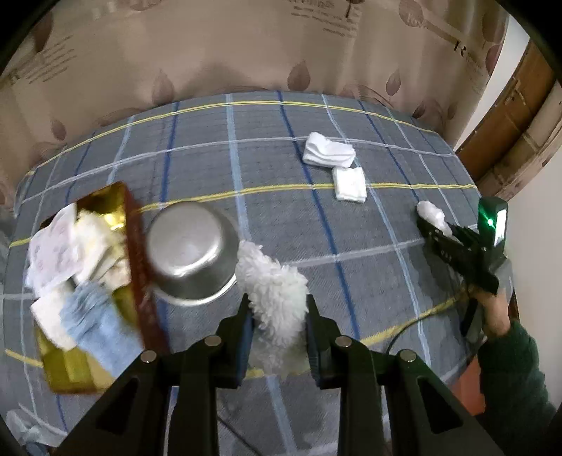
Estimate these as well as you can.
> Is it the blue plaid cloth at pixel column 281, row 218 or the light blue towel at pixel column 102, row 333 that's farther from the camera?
The blue plaid cloth
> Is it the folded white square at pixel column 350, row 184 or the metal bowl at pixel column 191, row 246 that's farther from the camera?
The folded white square
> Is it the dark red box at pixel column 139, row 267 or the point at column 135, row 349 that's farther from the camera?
The dark red box at pixel column 139, row 267
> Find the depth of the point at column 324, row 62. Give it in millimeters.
About 328 mm
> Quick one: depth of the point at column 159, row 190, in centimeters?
About 26 cm
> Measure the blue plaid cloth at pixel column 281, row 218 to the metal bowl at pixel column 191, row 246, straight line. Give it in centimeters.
About 12 cm
